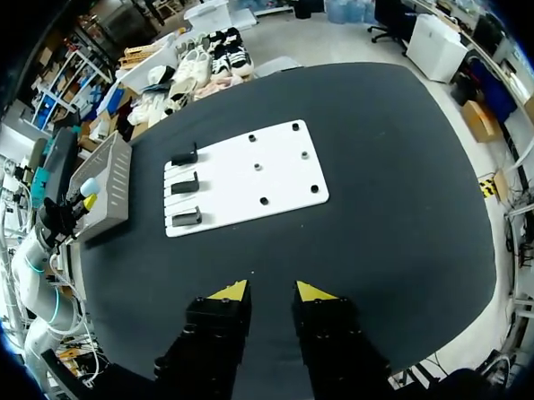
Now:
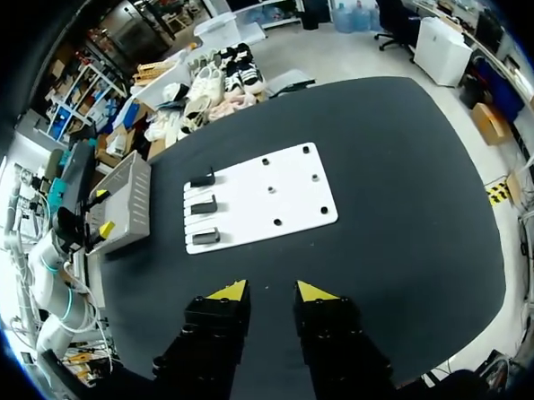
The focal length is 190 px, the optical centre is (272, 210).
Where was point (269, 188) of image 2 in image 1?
[256, 165]
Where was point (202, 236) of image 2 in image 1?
[182, 217]
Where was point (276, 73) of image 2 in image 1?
[265, 59]
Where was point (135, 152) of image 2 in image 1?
[116, 132]
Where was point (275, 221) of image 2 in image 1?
[261, 200]
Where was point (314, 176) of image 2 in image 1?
[304, 153]
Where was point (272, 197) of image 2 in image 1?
[258, 175]
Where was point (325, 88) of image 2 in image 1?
[317, 69]
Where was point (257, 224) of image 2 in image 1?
[242, 204]
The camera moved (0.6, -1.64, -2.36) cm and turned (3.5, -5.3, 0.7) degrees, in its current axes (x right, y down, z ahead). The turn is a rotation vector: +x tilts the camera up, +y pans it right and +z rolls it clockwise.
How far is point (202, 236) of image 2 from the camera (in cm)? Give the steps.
Match in image 1: (182, 217)
Lens distortion: too large to triangulate
Depth by eye ~ 32.5 cm
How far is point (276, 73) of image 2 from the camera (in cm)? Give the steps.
Match in image 1: (265, 59)
Lens distortion: too large to triangulate
Depth by eye ~ 152.6 cm
